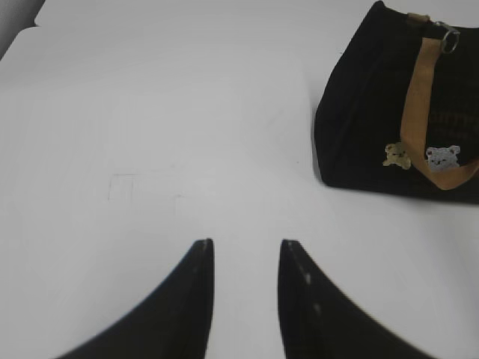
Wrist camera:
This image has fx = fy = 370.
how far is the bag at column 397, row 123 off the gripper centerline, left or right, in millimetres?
right: 146 mm

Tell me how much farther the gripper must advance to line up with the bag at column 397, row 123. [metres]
0.248 m

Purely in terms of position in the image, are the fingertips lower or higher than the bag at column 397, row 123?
lower

